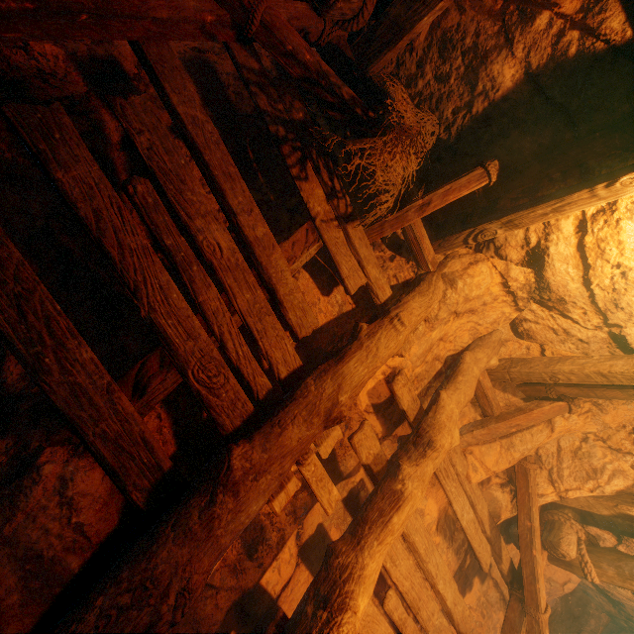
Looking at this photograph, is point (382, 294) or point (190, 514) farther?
point (382, 294)

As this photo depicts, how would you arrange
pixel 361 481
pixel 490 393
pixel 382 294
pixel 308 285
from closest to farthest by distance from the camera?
pixel 308 285
pixel 382 294
pixel 361 481
pixel 490 393

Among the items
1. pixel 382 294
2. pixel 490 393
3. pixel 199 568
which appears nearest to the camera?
pixel 199 568

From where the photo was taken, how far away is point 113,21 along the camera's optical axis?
1.69m

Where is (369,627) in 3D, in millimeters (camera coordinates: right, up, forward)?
(406, -2426, 2477)

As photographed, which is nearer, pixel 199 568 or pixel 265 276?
pixel 199 568

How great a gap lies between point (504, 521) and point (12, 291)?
19.3 ft

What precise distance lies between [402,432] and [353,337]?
1.64m

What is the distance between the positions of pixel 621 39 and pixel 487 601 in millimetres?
6084

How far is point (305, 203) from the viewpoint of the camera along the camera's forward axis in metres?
2.59

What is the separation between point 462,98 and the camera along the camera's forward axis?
2.98 meters

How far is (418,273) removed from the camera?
3369mm

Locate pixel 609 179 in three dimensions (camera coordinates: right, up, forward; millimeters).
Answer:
(2135, 1001, 2312)

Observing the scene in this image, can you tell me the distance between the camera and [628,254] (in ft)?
8.73

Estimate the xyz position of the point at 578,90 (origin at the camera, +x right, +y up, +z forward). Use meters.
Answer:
(2.01, 1.74, 2.44)

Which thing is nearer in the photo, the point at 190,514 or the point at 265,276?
the point at 190,514

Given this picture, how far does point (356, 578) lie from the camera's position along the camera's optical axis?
205cm

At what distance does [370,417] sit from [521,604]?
2887mm

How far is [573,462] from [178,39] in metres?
5.69

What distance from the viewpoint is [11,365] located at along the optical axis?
170cm

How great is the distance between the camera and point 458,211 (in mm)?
3219

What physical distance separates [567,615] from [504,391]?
4.39 m

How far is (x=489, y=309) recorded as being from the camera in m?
3.65
